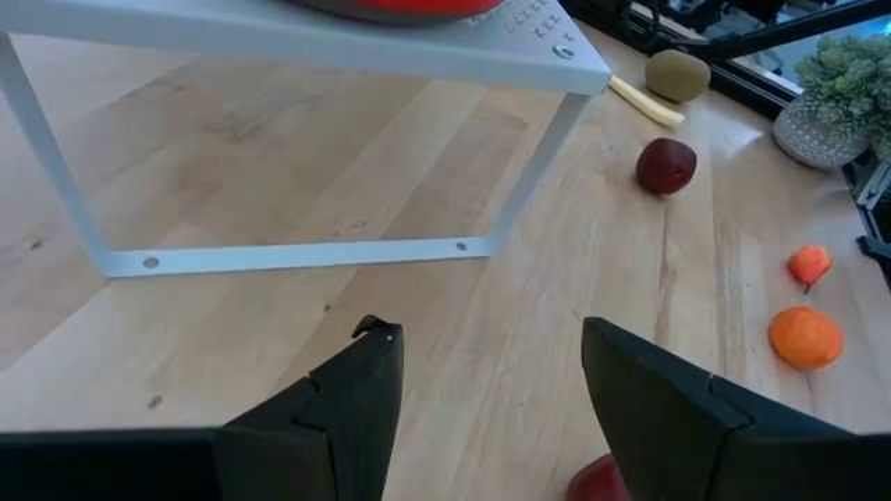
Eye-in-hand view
The dark red ball at 666,160 vs the orange ball at 805,334, which is nearer the lens? orange ball
Jaw opening for the dark red ball at 666,160 in inches? 1.7
Estimate the real-world distance between the dark red ball at 666,160 and the orange ball at 805,334. (in inches) 6.4
